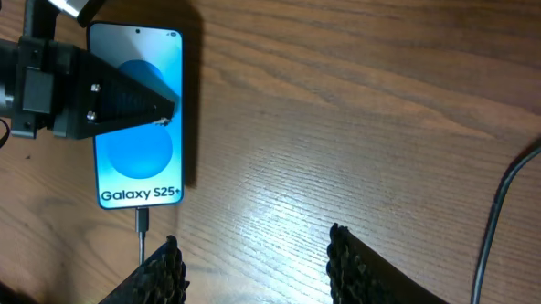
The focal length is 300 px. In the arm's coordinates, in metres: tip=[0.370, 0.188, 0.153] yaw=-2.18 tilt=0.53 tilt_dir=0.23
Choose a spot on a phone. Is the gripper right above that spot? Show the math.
Phone: pixel (140, 151)
Going straight down, the gripper lands at: (325, 182)
Offset right in the picture ≈ -0.147 m
Offset up in the picture ≈ 0.023 m
Picture right, in the arm's axes = (cos(yaw), sin(yaw)) = (cos(-2.18), sin(-2.18)) = (-0.572, -0.820)
Picture up, in the arm's axes = (-sin(yaw), cos(yaw)) = (0.820, -0.572)
Move = offset right × picture right + offset up × picture up = -0.147 × (-0.572, -0.820) + 0.023 × (0.820, -0.572) = (0.103, 0.107) m
Goal = tip + move = (0.370, 0.188) + (0.103, 0.107) = (0.473, 0.295) m
Length of the move = √(0.103² + 0.107²) = 0.149 m
Lined up (within 0.02 m)? 0.149 ≥ 0.02, so no
